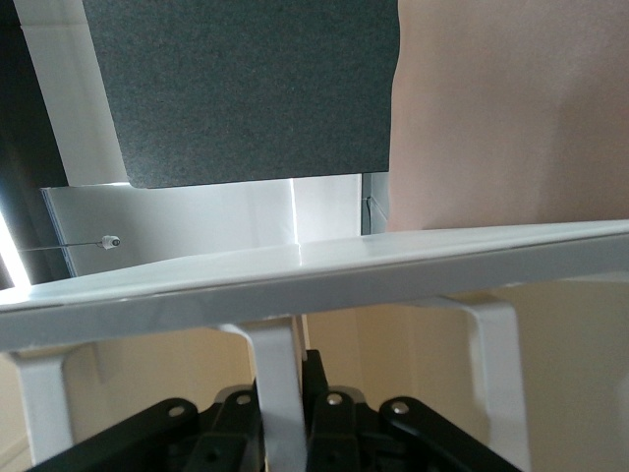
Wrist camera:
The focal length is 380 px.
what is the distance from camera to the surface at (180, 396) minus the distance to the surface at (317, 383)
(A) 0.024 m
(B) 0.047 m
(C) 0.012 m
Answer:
(B)
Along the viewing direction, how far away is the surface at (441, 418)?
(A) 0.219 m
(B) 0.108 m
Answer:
(B)
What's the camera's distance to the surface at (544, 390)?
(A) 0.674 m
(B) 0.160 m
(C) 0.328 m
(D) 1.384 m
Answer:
(B)
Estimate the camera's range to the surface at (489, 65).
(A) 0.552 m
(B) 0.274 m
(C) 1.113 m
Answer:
(B)
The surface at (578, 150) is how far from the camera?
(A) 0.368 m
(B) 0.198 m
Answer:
(B)
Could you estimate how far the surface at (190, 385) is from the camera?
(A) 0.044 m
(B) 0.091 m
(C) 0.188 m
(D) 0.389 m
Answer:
(C)
